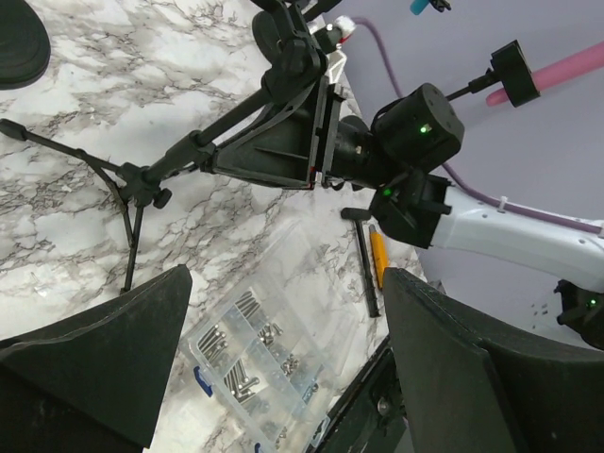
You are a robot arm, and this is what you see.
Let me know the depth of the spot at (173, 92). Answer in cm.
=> 46.8 centimeters
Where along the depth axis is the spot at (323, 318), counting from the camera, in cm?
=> 57.5 centimeters
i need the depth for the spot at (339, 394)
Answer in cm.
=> 56.1 centimeters
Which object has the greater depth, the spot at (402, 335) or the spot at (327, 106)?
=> the spot at (327, 106)
